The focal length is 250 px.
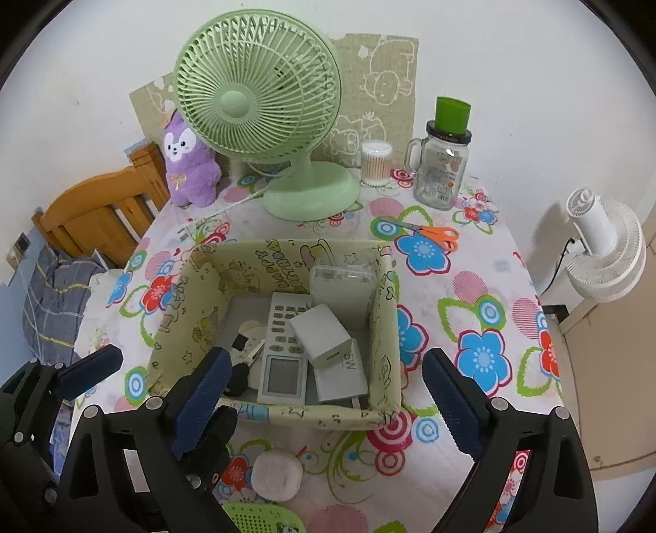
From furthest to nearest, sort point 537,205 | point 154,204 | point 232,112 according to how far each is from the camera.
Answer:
1. point 154,204
2. point 537,205
3. point 232,112

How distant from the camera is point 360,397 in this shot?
211 millimetres

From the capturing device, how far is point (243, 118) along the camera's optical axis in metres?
0.23

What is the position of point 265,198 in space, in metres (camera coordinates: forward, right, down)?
(0.433, -0.110, -0.150)

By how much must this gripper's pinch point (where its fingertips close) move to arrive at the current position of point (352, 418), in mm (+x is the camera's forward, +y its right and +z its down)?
(9, 15, 48)

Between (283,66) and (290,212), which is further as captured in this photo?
(290,212)

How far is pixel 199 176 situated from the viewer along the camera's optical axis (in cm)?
41.0

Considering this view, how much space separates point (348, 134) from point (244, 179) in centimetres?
24.2

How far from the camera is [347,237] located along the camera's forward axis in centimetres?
36.5

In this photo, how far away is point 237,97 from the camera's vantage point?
0.20 m

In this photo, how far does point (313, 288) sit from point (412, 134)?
0.40 metres

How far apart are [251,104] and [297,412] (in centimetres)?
28.2

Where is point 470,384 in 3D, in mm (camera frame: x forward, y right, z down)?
(77, 54, 39)

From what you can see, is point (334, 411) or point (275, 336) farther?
point (275, 336)

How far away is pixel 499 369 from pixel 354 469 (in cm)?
19.3

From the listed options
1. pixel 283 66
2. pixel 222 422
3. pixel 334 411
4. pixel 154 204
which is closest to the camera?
pixel 222 422

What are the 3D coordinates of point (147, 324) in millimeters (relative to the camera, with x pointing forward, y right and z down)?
(303, -266, 65)

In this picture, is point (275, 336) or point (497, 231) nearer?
point (275, 336)

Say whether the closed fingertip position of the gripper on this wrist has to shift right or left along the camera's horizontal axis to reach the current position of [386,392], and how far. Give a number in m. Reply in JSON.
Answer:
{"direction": "right", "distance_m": 0.038}

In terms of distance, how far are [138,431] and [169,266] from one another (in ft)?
1.27

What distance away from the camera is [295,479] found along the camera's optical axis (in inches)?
6.89

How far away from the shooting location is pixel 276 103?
0.680 ft

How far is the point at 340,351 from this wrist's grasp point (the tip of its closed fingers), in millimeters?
92

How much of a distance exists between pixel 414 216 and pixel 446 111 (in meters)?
0.18

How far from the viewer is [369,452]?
20.0 cm

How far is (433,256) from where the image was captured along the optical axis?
0.33m

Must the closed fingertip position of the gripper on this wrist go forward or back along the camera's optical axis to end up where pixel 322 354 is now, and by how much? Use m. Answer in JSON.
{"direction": "forward", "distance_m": 0.073}
